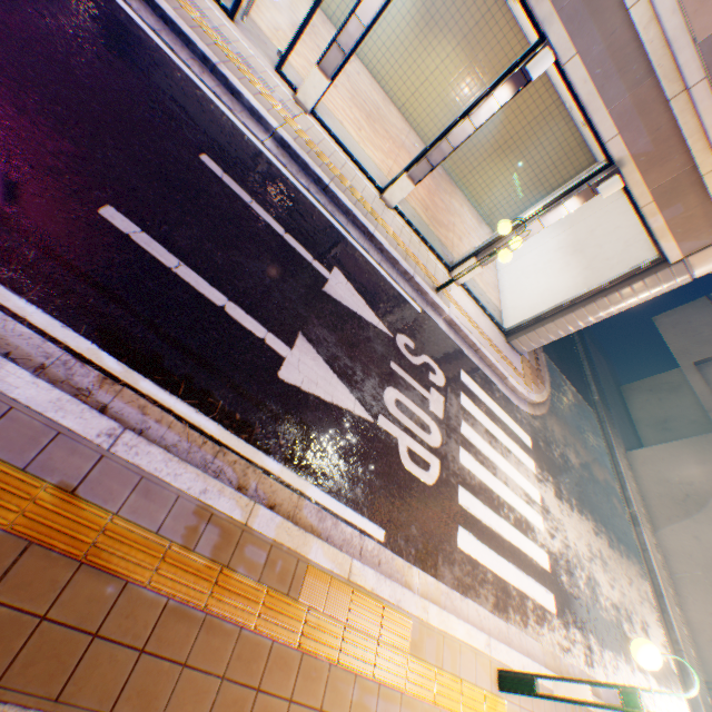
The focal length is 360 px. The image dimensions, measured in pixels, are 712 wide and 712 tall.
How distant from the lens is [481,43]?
12148 mm

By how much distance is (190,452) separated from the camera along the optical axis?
3529mm

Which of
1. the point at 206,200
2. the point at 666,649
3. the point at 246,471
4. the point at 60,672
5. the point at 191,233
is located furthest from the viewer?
the point at 666,649

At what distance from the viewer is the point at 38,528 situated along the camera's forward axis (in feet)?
8.02

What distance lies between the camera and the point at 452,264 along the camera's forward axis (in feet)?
34.4

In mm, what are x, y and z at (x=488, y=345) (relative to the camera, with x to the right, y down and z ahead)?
(3734, -297, 10000)

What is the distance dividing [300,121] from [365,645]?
924cm

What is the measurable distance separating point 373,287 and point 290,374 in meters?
3.26

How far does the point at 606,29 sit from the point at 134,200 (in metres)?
8.28

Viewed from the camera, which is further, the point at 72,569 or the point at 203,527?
the point at 203,527

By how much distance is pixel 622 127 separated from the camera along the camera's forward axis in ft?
23.2

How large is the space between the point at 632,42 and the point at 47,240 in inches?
372

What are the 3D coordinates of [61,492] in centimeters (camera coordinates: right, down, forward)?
(-215, 100, 260)

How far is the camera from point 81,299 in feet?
11.3

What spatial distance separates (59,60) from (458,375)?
27.5 feet

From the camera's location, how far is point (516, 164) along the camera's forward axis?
14.3m

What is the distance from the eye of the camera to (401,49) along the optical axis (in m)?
12.7

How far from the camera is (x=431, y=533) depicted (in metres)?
5.45

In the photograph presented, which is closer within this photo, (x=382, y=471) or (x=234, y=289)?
(x=234, y=289)

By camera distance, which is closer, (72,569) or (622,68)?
(72,569)

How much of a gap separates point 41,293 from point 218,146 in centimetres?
393

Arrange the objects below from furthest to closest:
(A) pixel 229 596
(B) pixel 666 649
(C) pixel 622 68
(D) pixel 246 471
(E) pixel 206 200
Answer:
(B) pixel 666 649 > (C) pixel 622 68 > (E) pixel 206 200 > (D) pixel 246 471 > (A) pixel 229 596

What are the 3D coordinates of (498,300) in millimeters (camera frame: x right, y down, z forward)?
(5067, -1952, 12617)
